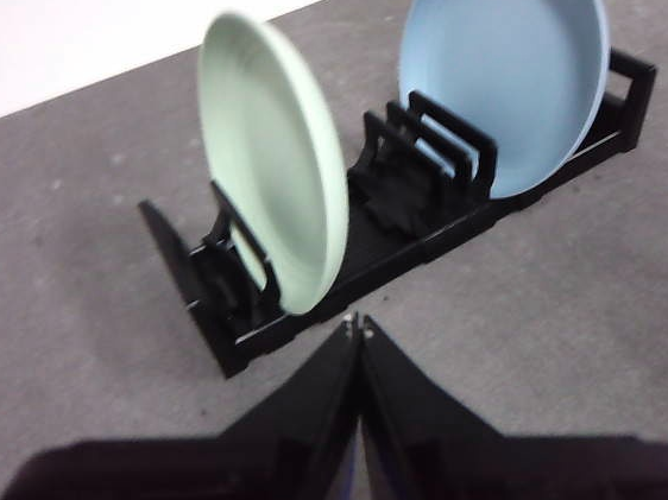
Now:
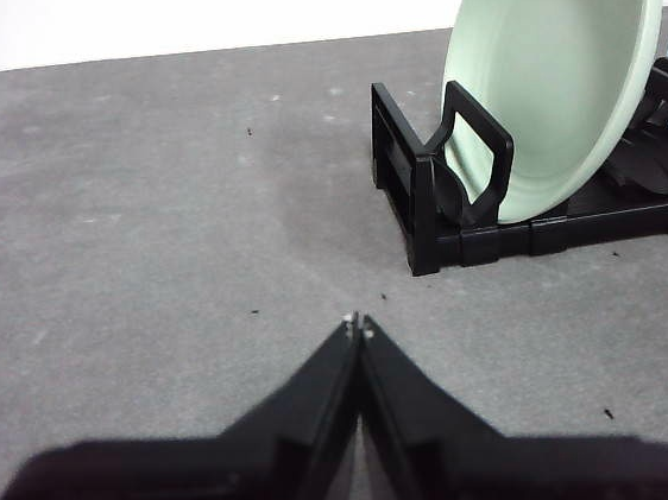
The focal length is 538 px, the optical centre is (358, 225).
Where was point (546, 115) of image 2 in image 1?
[298, 207]
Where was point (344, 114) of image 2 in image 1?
[133, 190]
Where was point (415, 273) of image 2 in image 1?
[228, 376]
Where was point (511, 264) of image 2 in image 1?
[307, 337]
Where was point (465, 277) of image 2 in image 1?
[270, 365]
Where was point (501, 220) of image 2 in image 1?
[285, 310]
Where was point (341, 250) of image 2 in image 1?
[158, 369]
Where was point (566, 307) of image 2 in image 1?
hidden
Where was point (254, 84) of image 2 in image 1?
[31, 170]
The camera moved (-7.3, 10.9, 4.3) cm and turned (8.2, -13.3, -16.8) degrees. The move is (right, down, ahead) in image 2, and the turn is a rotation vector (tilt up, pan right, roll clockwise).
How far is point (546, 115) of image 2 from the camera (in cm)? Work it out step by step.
In image 1: (298, 207)
Lens distortion: small
Corrected for the turn = (298, 207) rotated by (-8.2, 13.3, 16.8) degrees = (418, 285)
Parallax in y = 285 - 115 = 170 px
Pixels from centre = 285 - 225 = 60 px
Depth = (focal length * move down - pixels from centre * move ahead) / parallax = (538 * 10.9 - 60 * 4.3) / 170 = (5864.2 - 258) / 170 = 5606.2 / 170 = 33.0 cm
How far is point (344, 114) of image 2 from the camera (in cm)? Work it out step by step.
In image 1: (133, 190)
Lens distortion: small
Corrected for the turn = (133, 190) rotated by (-8.2, 13.3, 16.8) degrees = (276, 224)
Parallax in y = 224 - 114 = 110 px
Pixels from centre = 224 - 225 = -1 px
Depth = (focal length * move down - pixels from centre * move ahead) / parallax = (538 * 10.9 - (-1) * 4.3) / 110 = (5864.2 - (-4.3)) / 110 = 5868.5 / 110 = 53.4 cm
